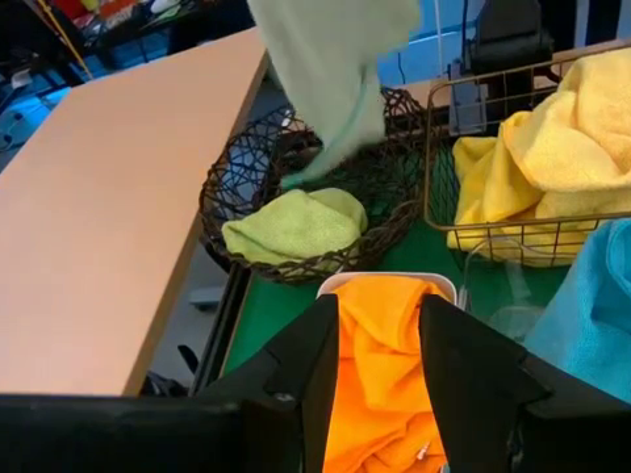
**Question:** Give the 3D distance separating pixel [489, 382] and pixel [569, 252].
**Answer:** 39.1 cm

**Question:** Compare pixel [280, 121] with pixel [569, 252]: which one is closer to the camera?
**Answer:** pixel [569, 252]

**Question:** I'd like the distance from the camera to pixel [489, 382].
**Answer:** 6.4 cm

**Question:** Give the depth of pixel [583, 298] relative to the camera.
**Answer:** 31.3 cm

